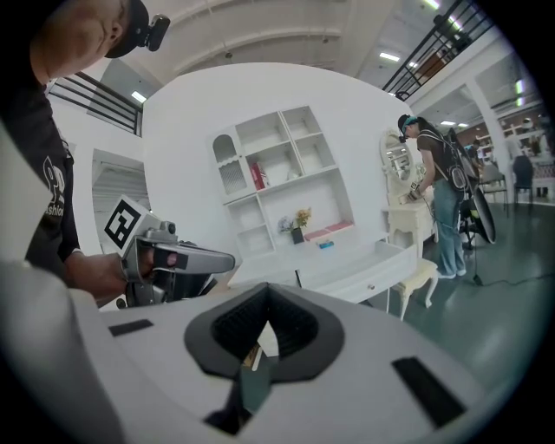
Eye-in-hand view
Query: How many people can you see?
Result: Two people.
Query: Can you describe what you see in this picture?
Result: A wide-angle view over a gripper shows a white desk with shelves holding flowers and a few books, a person on the left holding another gripper device, and someone wearing a backpack standing by a cream vanity table on the right.
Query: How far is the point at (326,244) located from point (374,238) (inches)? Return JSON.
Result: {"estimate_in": 11.8}
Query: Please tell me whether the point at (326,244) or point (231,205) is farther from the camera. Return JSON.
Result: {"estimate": "point (231,205)"}
